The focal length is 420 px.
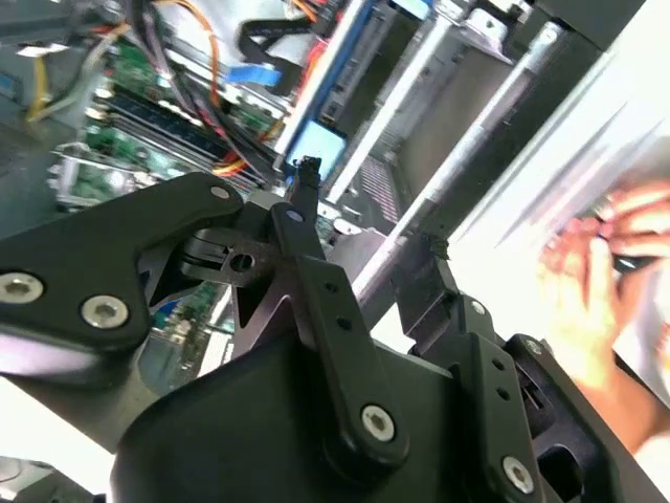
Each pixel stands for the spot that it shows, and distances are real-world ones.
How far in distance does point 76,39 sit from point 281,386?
0.370m

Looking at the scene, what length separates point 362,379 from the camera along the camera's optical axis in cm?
6.9

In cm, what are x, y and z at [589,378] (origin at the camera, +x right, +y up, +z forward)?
(29.4, -14.8, 47.1)

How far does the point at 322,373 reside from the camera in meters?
0.069

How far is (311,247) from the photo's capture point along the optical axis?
0.101 m

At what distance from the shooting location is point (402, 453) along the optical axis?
6.1 cm

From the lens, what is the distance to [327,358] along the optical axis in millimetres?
70

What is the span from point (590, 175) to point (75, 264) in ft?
1.440

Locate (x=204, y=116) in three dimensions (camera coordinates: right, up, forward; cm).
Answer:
(-9.2, 9.5, 29.6)

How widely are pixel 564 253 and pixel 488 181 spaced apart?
0.247m

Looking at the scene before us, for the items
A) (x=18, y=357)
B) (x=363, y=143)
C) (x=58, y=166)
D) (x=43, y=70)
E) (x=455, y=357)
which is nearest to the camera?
(x=18, y=357)

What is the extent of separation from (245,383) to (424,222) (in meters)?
0.173

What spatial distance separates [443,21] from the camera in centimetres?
18.8

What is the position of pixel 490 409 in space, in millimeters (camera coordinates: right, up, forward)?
(29, -30, 77)

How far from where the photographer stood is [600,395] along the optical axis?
498 mm

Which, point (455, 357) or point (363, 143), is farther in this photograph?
point (363, 143)

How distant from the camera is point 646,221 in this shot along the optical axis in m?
0.355

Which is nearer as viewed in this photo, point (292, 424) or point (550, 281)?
point (292, 424)

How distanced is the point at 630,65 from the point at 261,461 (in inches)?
16.60

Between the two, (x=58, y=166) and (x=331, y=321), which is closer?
(x=331, y=321)

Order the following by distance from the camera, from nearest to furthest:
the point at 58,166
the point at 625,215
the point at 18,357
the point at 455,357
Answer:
1. the point at 18,357
2. the point at 455,357
3. the point at 58,166
4. the point at 625,215

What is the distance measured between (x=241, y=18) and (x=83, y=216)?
11.96 inches

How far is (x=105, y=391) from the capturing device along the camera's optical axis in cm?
6.4
